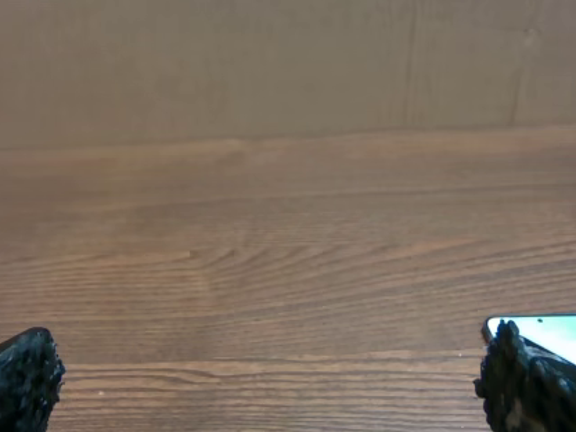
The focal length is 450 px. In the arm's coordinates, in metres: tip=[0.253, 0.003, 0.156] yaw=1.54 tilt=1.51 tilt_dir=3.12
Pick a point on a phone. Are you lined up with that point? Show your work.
Phone: pixel (572, 337)
Spot straight below the gripper: below the image
Error right in the image: about 0.184 m
Error up in the image: about 0.140 m
Image right, in the arm's axes = (cos(yaw), sin(yaw)) = (cos(1.54), sin(1.54)) = (0.031, 1.000)
Image up, in the arm's axes = (-sin(yaw), cos(yaw)) = (-1.000, 0.031)
Move = error right * image right + error up * image up = 0.184 * (0.031, 1.000) + 0.140 * (-1.000, 0.031) = (-0.134, 0.188) m
Target = tip + move = (0.253, 0.003) + (-0.134, 0.188) = (0.119, 0.191) m
Length of the move = sqrt((-0.134)^2 + 0.188^2) = 0.231 m
Lined up (within 0.02 m)? 0.231 >= 0.02, so no
